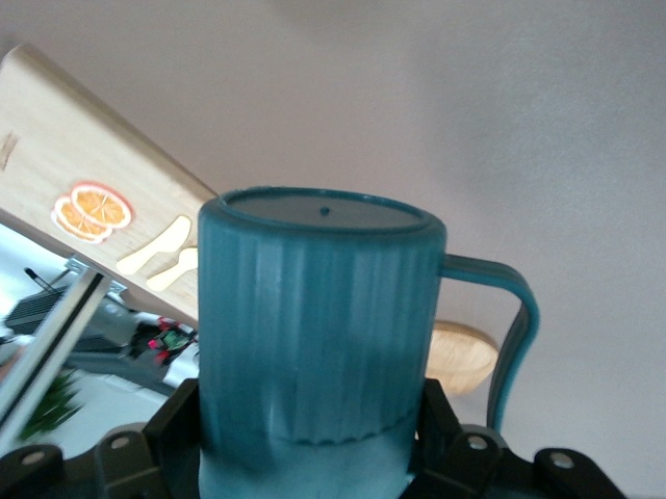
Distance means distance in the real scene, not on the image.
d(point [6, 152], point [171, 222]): 15 cm
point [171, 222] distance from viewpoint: 39 cm
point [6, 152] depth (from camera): 36 cm
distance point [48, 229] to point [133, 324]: 28 cm
